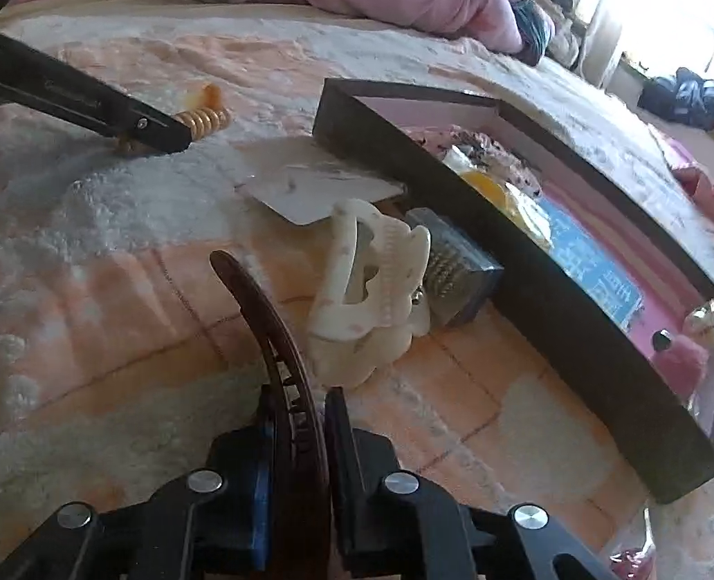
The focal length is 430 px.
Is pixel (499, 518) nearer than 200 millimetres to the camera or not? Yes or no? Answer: yes
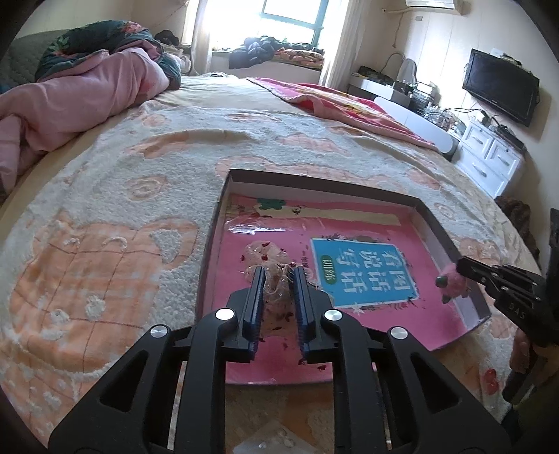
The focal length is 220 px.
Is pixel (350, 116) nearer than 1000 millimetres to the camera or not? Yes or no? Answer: yes
